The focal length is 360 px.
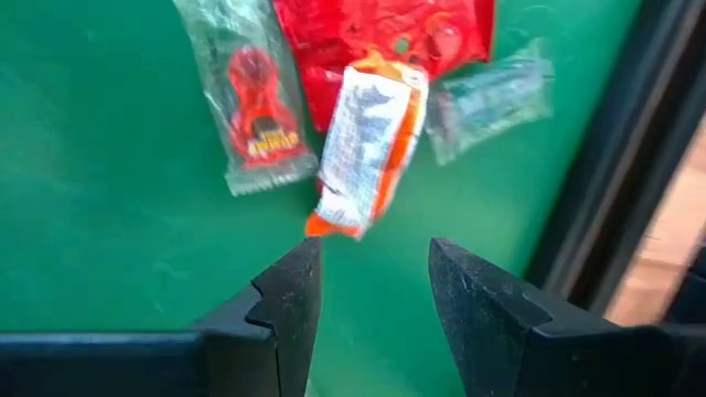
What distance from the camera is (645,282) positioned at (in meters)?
0.27

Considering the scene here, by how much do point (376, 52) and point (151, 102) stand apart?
0.291ft

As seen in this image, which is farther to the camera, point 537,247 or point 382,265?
point 537,247

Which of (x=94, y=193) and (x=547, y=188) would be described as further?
(x=547, y=188)

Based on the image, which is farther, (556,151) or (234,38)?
(556,151)

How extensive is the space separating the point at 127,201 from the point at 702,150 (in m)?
0.34

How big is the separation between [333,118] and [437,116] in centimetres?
5.3

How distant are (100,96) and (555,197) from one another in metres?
0.24

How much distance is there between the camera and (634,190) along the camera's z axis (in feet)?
0.76

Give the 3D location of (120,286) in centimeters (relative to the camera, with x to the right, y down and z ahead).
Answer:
(-9.6, 3.8, 15.0)

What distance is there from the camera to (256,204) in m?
0.16

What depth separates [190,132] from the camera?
0.14 meters

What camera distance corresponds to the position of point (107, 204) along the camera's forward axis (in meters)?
0.14

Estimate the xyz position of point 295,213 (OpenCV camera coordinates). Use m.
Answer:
(-0.025, 0.008, 0.166)

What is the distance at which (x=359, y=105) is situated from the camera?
0.14 metres

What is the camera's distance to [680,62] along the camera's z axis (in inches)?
8.20

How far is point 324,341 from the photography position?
0.634ft

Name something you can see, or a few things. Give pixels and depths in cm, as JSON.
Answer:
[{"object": "orange-and-white sweet", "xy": [370, 145], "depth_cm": 14.9}, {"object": "red wrapper", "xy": [375, 34], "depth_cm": 14.3}]
